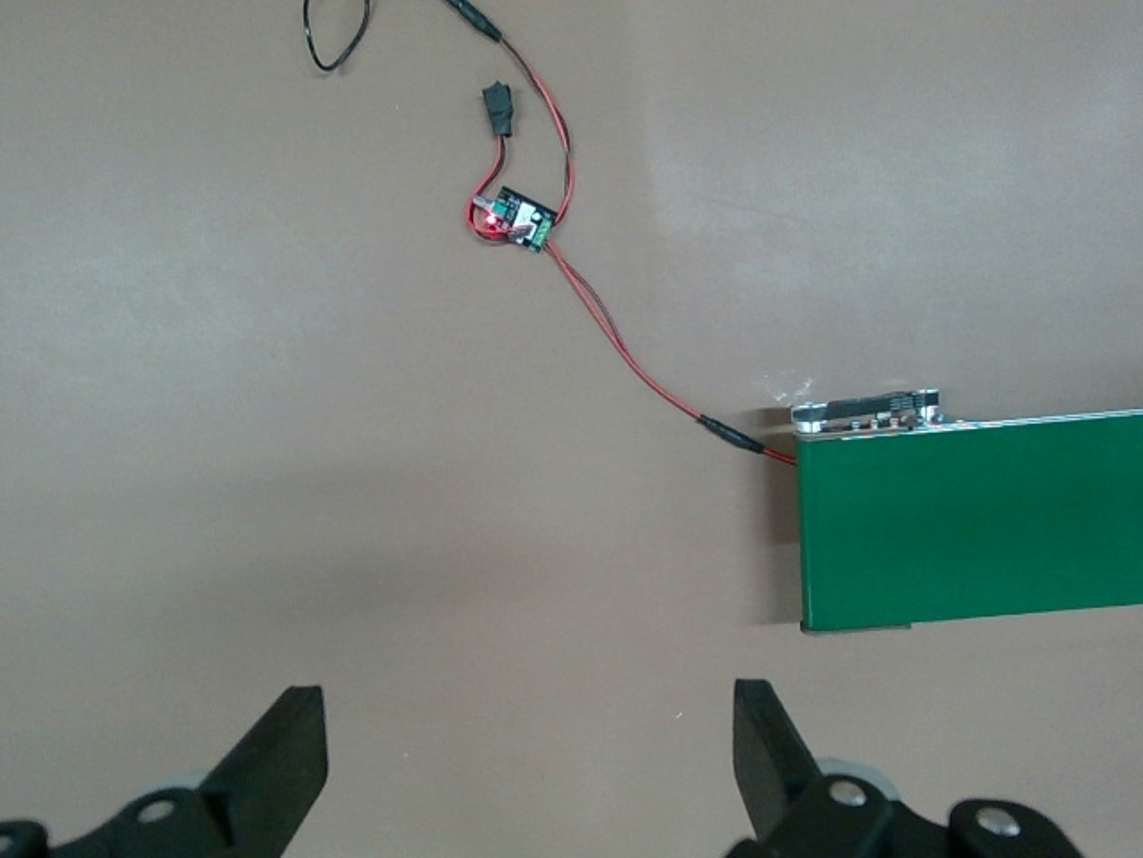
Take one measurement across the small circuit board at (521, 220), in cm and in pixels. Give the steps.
Real span: about 5.1 cm
Edge pixels: (492, 205), (549, 235)
Apparent span = sqrt((549 - 492)^2 + (235 - 205)^2) = 64 px
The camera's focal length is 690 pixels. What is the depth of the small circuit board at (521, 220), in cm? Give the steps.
Depth = focal length * real span / apparent span = 690 * 5.1 / 64 = 55.0 cm
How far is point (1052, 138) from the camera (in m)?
0.54
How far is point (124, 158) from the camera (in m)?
0.55
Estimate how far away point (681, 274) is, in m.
0.56
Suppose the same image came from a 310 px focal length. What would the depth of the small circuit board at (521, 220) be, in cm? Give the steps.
Depth = focal length * real span / apparent span = 310 * 5.1 / 64 = 24.7 cm
